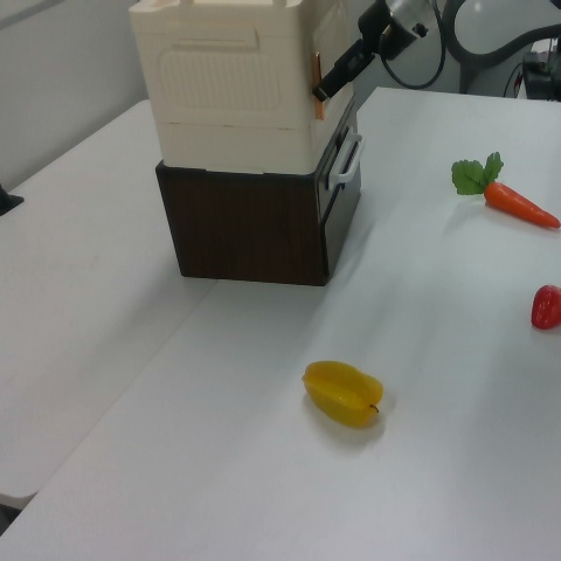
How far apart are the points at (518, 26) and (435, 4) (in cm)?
14.9
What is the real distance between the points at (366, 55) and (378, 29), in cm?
3.9
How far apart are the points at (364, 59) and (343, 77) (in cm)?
3.9
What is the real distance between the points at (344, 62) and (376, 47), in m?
0.050
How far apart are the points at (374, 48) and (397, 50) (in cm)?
3.4
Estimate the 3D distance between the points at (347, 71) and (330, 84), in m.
0.045
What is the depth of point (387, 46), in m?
0.981
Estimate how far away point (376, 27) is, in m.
0.969
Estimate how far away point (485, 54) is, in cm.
84.9
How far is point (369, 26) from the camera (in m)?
0.974
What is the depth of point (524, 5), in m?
0.819
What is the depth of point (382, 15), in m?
0.961
